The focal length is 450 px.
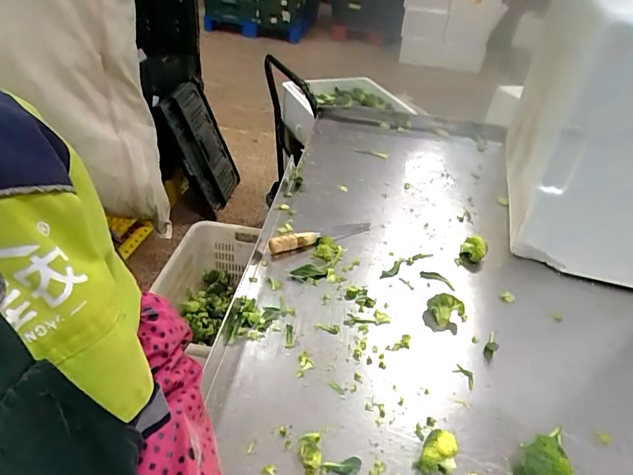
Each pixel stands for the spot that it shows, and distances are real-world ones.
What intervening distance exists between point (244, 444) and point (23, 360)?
0.380m

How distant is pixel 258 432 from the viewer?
524 mm

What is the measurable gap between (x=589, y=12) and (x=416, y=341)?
768mm

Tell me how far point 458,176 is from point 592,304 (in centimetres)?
38.4

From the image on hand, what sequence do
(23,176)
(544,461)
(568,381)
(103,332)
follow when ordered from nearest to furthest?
(23,176) < (103,332) < (544,461) < (568,381)

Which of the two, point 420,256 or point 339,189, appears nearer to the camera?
point 420,256

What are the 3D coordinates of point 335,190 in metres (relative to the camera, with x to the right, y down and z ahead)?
(0.040, -0.097, 0.926)

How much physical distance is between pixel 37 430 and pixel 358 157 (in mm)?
909

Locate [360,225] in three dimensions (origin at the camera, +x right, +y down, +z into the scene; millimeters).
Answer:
(81, -22, 821)

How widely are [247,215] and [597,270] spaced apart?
1539 millimetres

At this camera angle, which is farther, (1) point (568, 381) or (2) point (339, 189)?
(2) point (339, 189)

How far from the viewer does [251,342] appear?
627 millimetres

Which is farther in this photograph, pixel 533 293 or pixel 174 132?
pixel 174 132

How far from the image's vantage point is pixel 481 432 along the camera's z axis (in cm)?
54.6

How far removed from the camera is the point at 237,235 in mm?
1644

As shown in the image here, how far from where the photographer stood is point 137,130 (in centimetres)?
147.3

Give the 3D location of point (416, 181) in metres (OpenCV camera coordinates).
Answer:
(0.210, -0.117, 0.944)

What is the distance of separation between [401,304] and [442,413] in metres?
0.178

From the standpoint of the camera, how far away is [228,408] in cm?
54.5

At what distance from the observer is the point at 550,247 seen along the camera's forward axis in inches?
30.07

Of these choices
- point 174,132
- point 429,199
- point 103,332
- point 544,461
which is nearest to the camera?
point 103,332

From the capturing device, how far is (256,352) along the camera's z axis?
0.616m

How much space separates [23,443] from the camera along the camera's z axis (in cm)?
18.1
